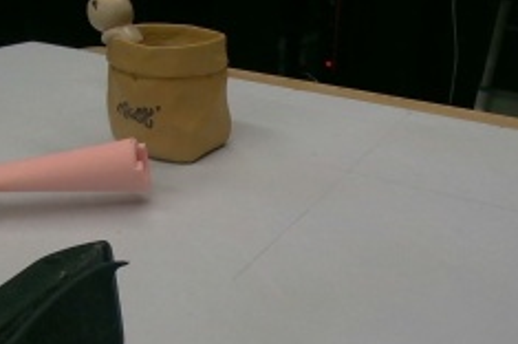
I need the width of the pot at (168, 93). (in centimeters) 7.6 cm.
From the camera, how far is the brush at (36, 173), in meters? 0.254 m.
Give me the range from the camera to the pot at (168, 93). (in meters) 0.299 m.
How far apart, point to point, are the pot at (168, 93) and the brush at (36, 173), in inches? 3.6 in.
